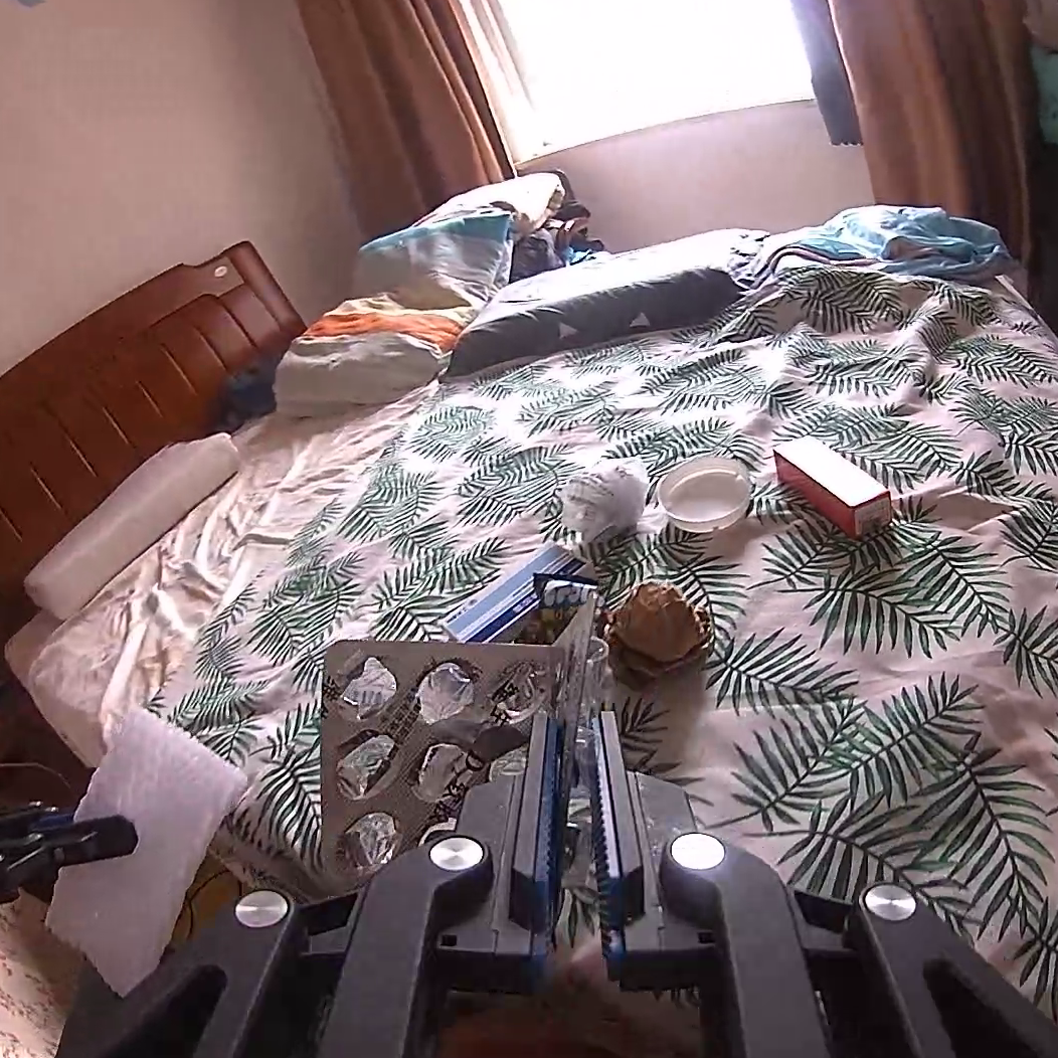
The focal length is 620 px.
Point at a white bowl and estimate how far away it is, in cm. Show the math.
Location: (706, 493)
Edges: (657, 494), (750, 494)
Size in pixels = 750 - 657 = 93 px
True size: about 9.0 cm
Depth = focal length * true size / size in pixels = 620 * 9.0 / 93 = 60.0 cm
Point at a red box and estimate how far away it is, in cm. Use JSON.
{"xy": [840, 493], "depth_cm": 46.3}
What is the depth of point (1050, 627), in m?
0.33
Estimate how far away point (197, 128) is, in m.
1.50
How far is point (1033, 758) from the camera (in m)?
0.28
